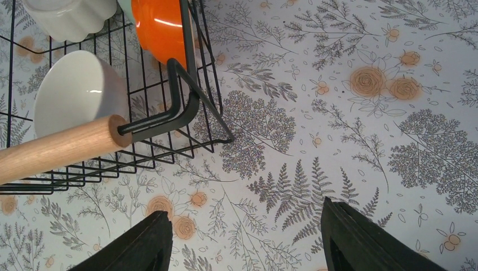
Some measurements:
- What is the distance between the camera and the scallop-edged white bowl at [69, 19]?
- From the lens, the scallop-edged white bowl at [69, 19] is about 13.7 in away.
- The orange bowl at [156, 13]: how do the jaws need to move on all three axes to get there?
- My fingers reach the orange bowl at [156, 13] once I move 3.6 in to the left, 3.2 in up and 8.0 in forward.
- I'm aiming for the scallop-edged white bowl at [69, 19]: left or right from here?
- Compared with the jaws, the scallop-edged white bowl at [69, 19] is off to the left.
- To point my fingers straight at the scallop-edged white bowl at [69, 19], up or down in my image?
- Per the wrist feed, pointing the jaws at the scallop-edged white bowl at [69, 19] needs a move up.
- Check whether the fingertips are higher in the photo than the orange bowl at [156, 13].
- No.
